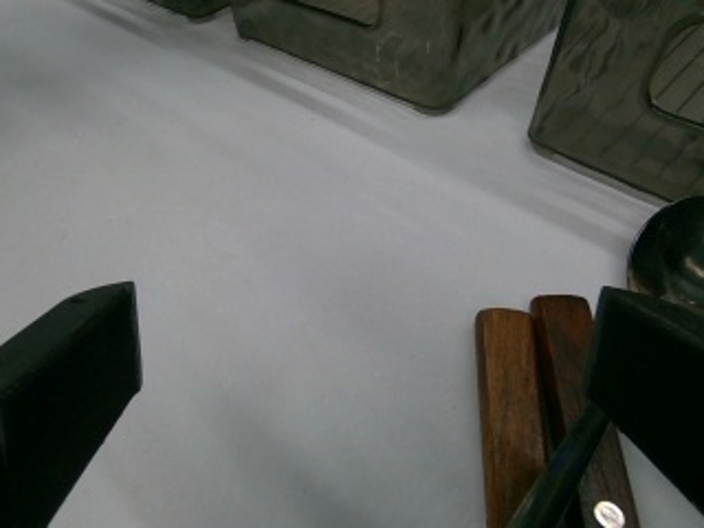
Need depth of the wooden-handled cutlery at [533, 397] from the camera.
5.0 inches
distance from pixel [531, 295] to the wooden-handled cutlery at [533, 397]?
1.6 inches
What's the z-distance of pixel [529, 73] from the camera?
9.4 inches
